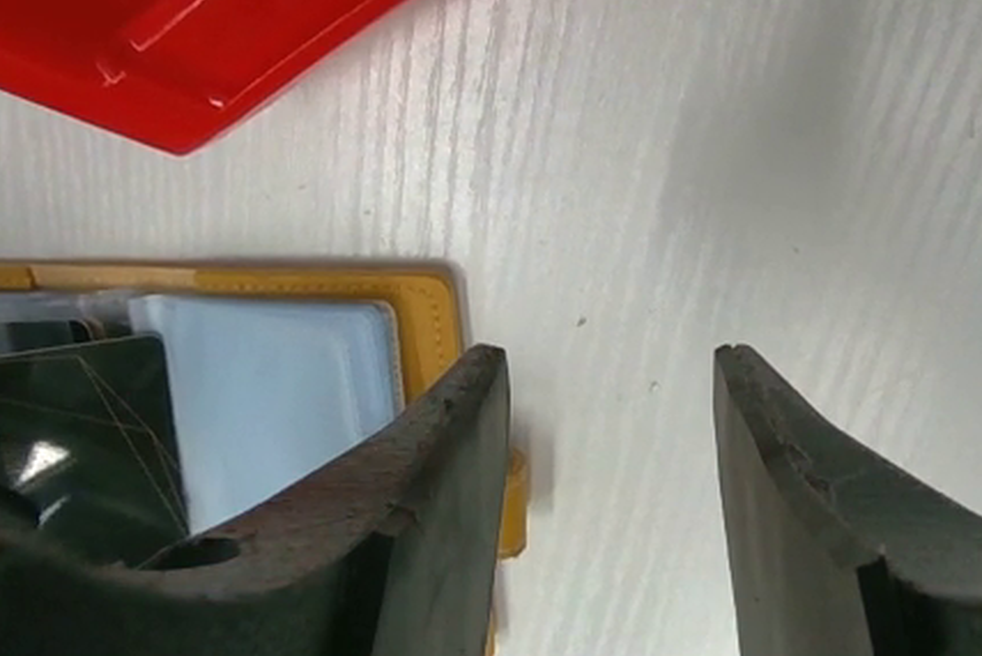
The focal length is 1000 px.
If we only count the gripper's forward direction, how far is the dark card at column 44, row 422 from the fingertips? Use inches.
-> 1.3 in.
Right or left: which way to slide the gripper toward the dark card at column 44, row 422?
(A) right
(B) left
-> (B) left
